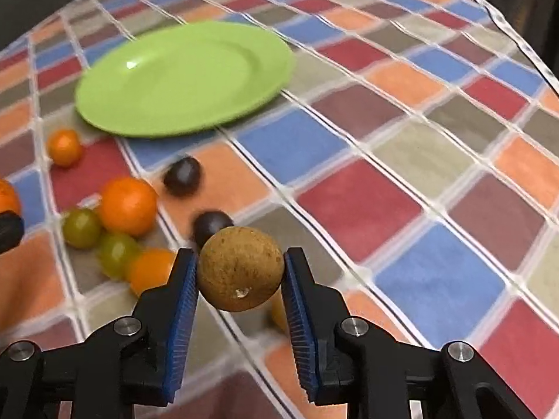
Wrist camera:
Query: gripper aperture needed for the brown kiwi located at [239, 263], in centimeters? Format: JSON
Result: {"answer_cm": 2.7}
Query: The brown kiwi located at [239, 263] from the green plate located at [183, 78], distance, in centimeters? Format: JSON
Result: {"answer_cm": 28.4}
